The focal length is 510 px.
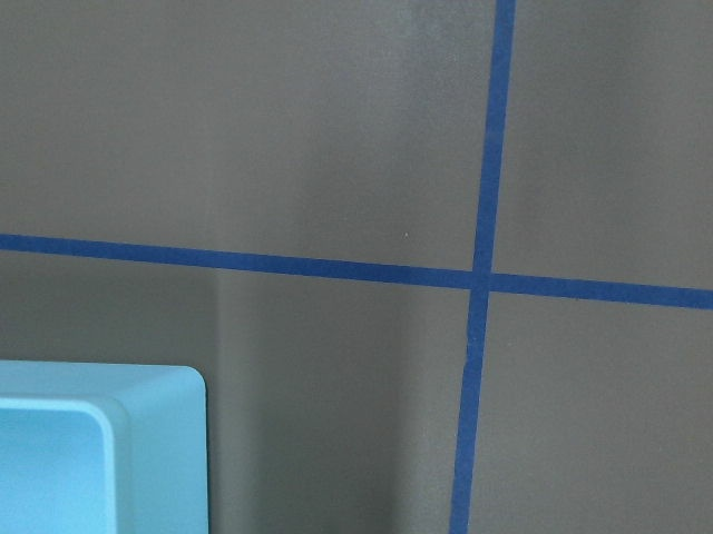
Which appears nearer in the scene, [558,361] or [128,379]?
[128,379]

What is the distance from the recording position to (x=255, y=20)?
28.8 cm

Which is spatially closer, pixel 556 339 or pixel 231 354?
pixel 556 339

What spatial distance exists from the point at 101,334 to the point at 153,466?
4.37 inches

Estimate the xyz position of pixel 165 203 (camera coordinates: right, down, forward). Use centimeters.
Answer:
(-11.2, -3.6, 30.1)

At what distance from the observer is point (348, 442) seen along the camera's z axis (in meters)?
0.293

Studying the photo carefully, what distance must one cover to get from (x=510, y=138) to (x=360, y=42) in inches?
3.82

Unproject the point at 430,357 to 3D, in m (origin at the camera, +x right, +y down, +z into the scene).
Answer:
(0.041, 0.051, 0.285)

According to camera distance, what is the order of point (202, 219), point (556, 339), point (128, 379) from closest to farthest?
point (128, 379), point (556, 339), point (202, 219)

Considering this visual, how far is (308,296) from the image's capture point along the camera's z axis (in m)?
0.292

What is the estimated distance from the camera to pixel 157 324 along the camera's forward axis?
0.305m

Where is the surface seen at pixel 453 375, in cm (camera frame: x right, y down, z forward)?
(5.4, 6.1, 28.4)

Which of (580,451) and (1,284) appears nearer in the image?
(580,451)

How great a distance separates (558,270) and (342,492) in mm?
174

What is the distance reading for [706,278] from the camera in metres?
0.264

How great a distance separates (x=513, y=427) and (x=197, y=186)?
0.224 metres

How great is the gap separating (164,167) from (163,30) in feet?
0.258

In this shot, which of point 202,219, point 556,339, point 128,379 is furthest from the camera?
point 202,219

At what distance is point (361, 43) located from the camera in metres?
0.281

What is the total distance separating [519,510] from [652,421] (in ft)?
0.281

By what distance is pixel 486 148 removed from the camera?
275mm

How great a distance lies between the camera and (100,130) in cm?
30.4

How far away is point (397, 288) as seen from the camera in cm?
28.6
